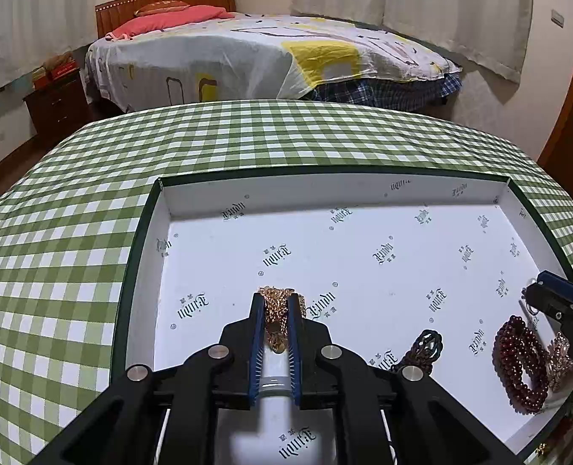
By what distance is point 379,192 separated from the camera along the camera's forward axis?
7.45 inches

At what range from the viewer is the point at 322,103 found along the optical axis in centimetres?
38.6

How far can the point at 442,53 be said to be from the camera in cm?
104.0

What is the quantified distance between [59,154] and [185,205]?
0.310 m

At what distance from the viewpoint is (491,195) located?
0.209 m

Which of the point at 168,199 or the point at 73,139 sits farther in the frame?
the point at 73,139

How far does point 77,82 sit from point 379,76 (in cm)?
185.0

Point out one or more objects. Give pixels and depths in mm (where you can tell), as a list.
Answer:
- bed (259, 57): 385 mm
- shallow white tray (318, 184): 177 mm
- gold chain (276, 315)
- desk (63, 226): 166 mm

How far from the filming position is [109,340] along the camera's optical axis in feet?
0.375

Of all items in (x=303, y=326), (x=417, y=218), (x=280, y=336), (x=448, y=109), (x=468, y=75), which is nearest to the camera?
(x=303, y=326)

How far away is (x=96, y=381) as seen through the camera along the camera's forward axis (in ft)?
0.318

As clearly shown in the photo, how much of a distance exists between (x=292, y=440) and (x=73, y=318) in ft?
0.482

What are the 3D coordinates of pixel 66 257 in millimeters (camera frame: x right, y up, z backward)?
(-168, -18, -146)

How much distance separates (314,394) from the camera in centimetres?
6.1

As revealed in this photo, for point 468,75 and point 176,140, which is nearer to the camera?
point 176,140

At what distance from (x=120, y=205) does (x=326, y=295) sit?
0.176m

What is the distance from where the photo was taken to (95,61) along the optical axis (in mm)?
1065

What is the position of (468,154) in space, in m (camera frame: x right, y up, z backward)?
(0.274, 0.117, -0.309)
